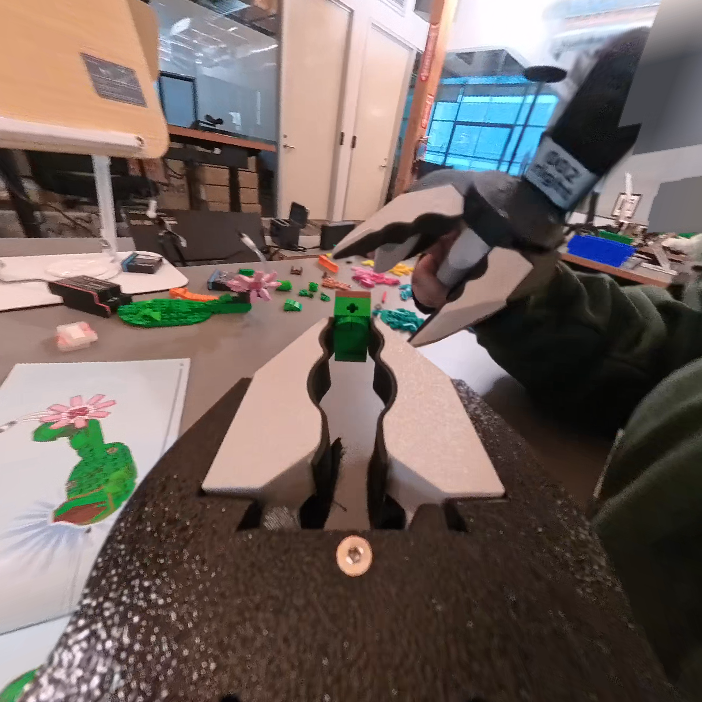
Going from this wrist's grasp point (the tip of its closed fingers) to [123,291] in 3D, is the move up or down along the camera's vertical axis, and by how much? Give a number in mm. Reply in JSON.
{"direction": "up", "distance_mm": 61}

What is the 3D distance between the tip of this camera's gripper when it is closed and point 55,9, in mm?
501

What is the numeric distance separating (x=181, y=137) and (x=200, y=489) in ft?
6.222

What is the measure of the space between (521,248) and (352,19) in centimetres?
523.3

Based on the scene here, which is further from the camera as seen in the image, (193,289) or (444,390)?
(193,289)

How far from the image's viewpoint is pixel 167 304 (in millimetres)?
354

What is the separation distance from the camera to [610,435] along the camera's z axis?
30.6 cm

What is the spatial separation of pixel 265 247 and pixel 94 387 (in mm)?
506

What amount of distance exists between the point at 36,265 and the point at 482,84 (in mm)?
6705

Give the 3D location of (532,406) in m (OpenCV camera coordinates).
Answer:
(0.203, 0.062, 0.330)

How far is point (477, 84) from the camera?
4.891 meters

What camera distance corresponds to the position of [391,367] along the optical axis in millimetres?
101

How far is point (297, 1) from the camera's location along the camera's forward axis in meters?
3.213

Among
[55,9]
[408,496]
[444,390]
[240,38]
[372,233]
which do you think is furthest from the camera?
[240,38]

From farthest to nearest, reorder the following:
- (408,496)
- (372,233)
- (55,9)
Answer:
(55,9) > (372,233) > (408,496)

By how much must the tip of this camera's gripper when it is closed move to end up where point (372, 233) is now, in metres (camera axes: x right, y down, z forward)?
(0.011, -0.049, 0.010)

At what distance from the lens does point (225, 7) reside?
9.573ft

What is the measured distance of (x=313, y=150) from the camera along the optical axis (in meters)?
4.141

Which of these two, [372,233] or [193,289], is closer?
[372,233]

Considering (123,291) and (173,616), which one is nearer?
(173,616)

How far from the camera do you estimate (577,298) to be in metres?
0.273

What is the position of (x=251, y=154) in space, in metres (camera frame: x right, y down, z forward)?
(-0.583, -1.154, 1.729)

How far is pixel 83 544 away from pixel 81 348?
20.8 cm

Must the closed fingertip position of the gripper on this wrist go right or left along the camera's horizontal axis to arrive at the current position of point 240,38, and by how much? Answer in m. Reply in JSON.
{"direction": "left", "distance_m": 1.167}

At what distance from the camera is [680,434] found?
0.163 meters

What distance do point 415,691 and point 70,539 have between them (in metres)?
0.191

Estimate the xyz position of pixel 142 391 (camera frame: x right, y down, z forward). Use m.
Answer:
(-0.175, 0.034, 0.247)
